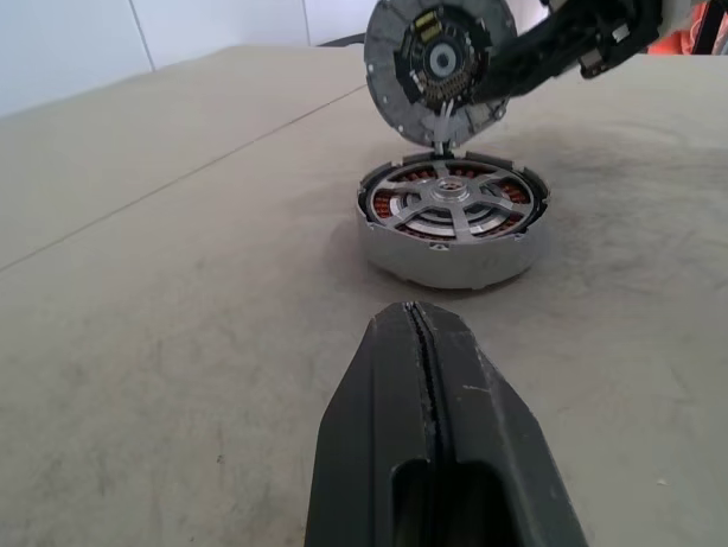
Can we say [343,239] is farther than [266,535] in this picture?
Yes

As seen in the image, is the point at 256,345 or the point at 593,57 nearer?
the point at 256,345

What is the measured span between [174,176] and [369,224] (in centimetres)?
19.1

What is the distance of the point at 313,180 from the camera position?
29.7 centimetres

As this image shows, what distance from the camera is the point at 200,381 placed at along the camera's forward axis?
0.163 m

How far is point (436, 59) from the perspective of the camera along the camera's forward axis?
8.89 inches

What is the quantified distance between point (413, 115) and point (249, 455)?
17.6 centimetres

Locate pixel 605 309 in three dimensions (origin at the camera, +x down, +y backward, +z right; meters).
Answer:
(0.014, -0.175, 0.092)

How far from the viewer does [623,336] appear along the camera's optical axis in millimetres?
162

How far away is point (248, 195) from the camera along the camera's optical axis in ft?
0.941

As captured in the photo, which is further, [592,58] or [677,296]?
[592,58]

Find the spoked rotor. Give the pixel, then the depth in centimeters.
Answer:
(449, 204), 20.6 centimeters

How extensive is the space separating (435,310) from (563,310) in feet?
0.345

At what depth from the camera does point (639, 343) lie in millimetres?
158

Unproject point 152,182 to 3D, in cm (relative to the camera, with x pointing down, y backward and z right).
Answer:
(-6.3, -32.0, -14.5)

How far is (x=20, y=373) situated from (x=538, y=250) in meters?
0.212

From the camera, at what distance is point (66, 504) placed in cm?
12.9

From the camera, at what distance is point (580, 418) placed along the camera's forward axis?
0.136 meters
